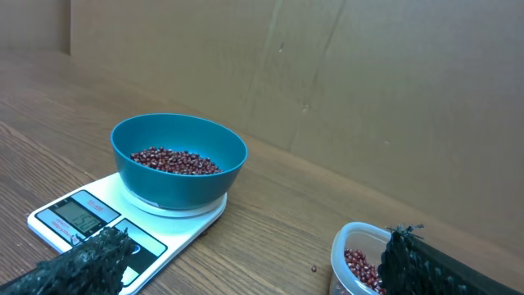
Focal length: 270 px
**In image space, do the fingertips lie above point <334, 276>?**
yes

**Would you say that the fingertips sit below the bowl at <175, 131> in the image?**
yes

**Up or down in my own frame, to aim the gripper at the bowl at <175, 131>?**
down

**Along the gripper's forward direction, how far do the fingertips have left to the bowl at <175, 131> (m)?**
roughly 0.310 metres

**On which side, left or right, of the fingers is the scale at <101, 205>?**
left

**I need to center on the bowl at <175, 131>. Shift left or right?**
left

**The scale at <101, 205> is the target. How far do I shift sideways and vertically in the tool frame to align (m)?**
0.191 metres left; 0.124 metres down

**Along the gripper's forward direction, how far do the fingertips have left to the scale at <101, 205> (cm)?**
roughly 18.4 centimetres

